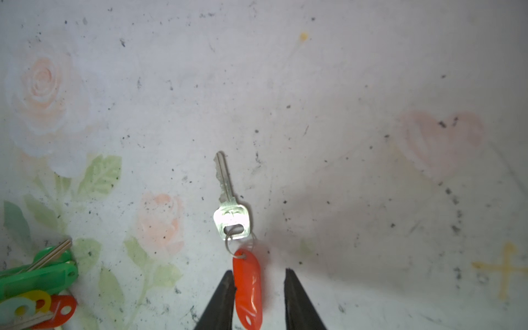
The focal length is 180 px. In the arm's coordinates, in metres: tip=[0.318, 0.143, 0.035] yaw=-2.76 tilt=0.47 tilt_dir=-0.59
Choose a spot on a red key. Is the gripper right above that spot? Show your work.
Red key: at (246, 267)
Spot straight below the gripper: (267, 256)
Error right in the picture ≈ -0.012 m
Error up in the picture ≈ -0.005 m
Picture right, in the arm's axes = (cos(yaw), sin(yaw)) = (cos(-2.76), sin(-2.76)) = (-0.928, -0.372)
Picture up, in the arm's axes = (-sin(yaw), cos(yaw)) = (0.372, -0.928)
Move = error right × picture right + error up × picture up = -0.012 × (-0.928, -0.372) + (-0.005) × (0.372, -0.928) = (0.009, 0.009) m
Target = tip + move = (0.318, 0.143) + (0.009, 0.009) = (0.327, 0.152) m
Distance to move = √(0.009² + 0.009²) = 0.013 m
Lined up (within 0.02 m)? 0.013 < 0.02, so yes
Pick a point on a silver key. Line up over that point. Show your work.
Silver key: at (231, 214)
Spot straight below the gripper: (267, 256)
Error right in the picture ≈ -0.023 m
Error up in the picture ≈ 0.023 m
Picture right, in the arm's axes = (cos(yaw), sin(yaw)) = (cos(-2.76), sin(-2.76)) = (-0.928, -0.372)
Picture up, in the arm's axes = (-sin(yaw), cos(yaw)) = (0.372, -0.928)
Move = error right × picture right + error up × picture up = -0.023 × (-0.928, -0.372) + 0.023 × (0.372, -0.928) = (0.030, -0.013) m
Target = tip + move = (0.318, 0.143) + (0.030, -0.013) = (0.348, 0.130) m
Distance to move = √(0.030² + (-0.013)²) = 0.033 m
Lined up to begin with (within 0.02 m)? 0.033 ≥ 0.02, so no
